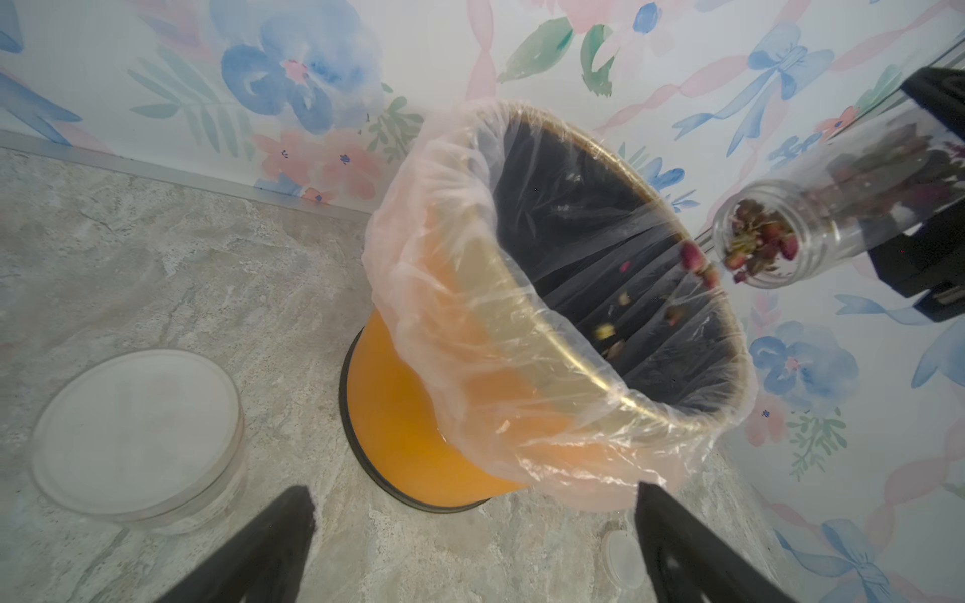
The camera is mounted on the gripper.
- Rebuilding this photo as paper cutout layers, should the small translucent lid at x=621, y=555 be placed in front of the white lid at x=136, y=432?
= no
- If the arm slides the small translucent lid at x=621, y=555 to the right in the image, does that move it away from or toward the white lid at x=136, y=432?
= away from
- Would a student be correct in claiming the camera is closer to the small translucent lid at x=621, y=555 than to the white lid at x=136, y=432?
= no
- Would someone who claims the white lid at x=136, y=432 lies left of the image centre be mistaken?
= no
